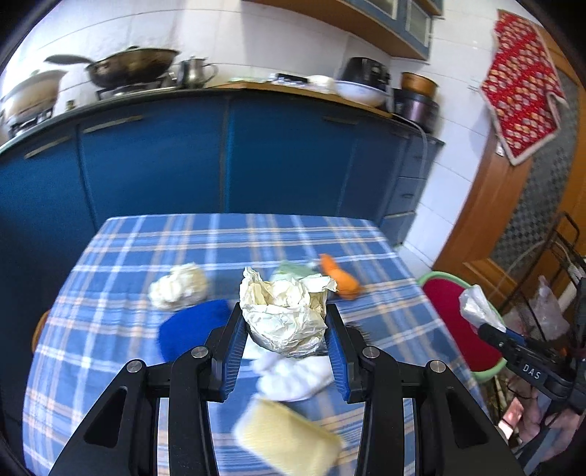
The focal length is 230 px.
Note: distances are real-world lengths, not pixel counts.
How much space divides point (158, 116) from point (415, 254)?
5.233ft

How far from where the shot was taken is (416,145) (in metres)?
0.918

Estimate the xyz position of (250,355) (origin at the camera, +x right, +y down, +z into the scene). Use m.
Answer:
(-0.033, 0.094, 0.185)

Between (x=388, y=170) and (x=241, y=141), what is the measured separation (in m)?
0.701

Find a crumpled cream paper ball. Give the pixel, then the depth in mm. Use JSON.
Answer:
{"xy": [289, 315], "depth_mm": 95}

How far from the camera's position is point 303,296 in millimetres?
103

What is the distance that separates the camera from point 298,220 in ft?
1.398

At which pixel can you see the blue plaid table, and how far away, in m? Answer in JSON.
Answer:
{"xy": [256, 234], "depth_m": 0.372}

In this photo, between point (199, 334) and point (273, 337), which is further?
point (199, 334)

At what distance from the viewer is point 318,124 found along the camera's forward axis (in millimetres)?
609

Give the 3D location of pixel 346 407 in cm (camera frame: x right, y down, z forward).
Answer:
(5.5, 14.8, 17.0)

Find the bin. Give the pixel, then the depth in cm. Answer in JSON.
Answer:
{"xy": [451, 311], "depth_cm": 40.8}

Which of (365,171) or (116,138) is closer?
(116,138)

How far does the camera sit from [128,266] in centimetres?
27.1

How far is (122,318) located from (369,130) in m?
0.889

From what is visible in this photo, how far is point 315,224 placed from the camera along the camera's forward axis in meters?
0.423

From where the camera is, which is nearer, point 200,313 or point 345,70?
point 200,313

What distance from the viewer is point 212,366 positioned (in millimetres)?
70

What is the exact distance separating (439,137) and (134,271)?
5.023ft

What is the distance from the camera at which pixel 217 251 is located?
325mm

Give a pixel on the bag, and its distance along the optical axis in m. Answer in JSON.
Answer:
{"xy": [476, 304], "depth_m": 0.176}
